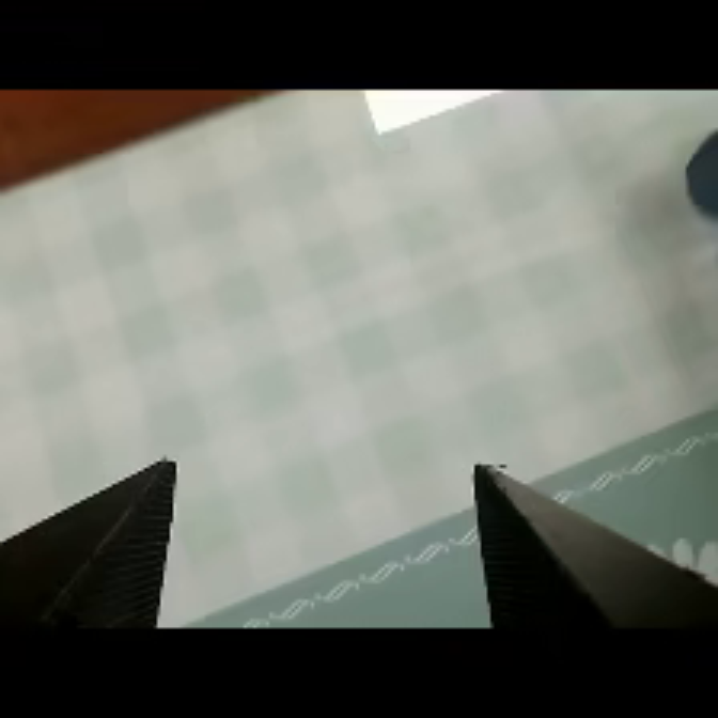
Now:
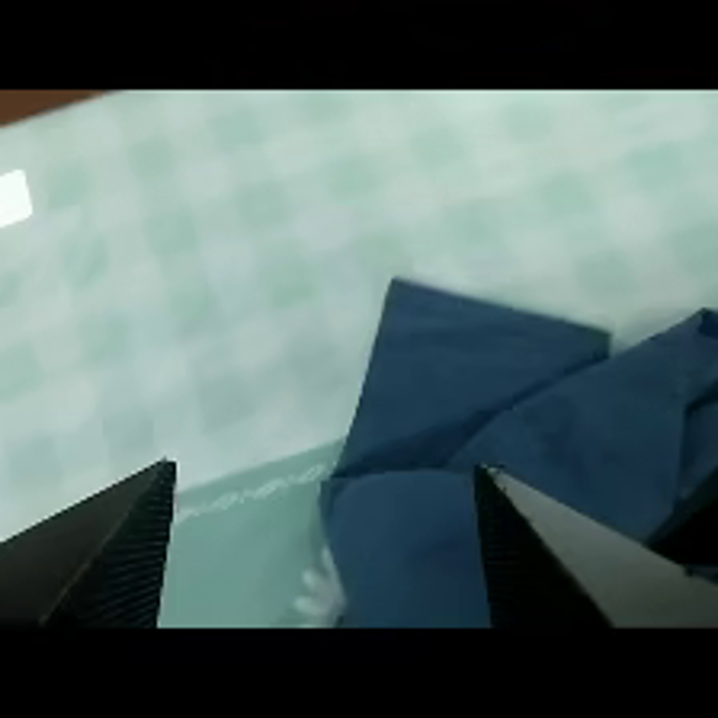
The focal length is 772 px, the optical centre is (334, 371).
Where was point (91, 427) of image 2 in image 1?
out of view
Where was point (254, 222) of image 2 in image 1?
[132, 355]
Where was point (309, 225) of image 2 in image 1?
[191, 357]
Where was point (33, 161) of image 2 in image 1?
out of view
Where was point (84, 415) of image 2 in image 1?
out of view
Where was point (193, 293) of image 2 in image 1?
[67, 435]
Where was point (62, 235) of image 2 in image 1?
out of view
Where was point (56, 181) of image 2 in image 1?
out of view
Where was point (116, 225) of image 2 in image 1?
out of view
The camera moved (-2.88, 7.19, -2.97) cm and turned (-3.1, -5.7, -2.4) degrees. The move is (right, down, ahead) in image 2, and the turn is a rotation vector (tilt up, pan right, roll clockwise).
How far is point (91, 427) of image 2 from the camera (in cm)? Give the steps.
Same point in image 1: out of view, so can't triangulate
Depth by eye ≈ 59.9 cm
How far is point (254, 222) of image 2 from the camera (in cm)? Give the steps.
Same point in image 1: (132, 355)
Lens distortion: small
Without the rotation = (132, 355) rotated by (3.1, 5.7, 2.4) degrees = (213, 307)
Shift in y = 307 − 222 = 85 px
Pixels from centre = 307 − 371 = -64 px
Depth = (focal length × move down − pixels from centre × move ahead) / shift = (772 × 7.19 − (-64) × (-2.97)) / 85 = (5550.68 − 190.08) / 85 = 5360.6 / 85 = 63.1 cm
